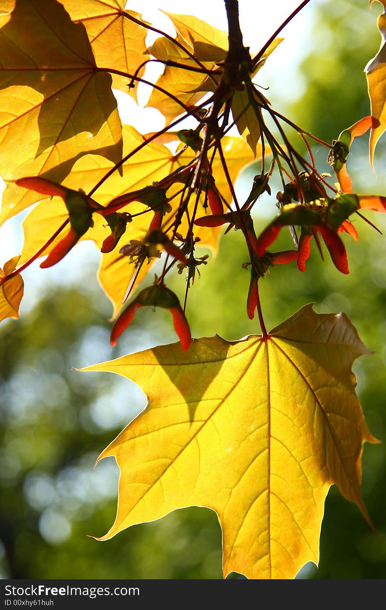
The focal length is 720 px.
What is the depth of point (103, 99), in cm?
24.2
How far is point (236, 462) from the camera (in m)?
0.273
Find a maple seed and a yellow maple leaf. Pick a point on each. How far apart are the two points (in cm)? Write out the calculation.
Maple seed: at (73, 209), depth: about 21.1 cm
Yellow maple leaf: at (248, 436), depth: about 27.4 cm
Offset in the image plane: about 9.6 cm
Depth offset = 27.4 - 21.1 = 6.3 cm
Straight-line distance = sqrt(offset in the image plane^2 + depth offset^2) = sqrt(9.6^2 + 6.3^2) = 11.5 cm
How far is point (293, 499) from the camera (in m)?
0.268
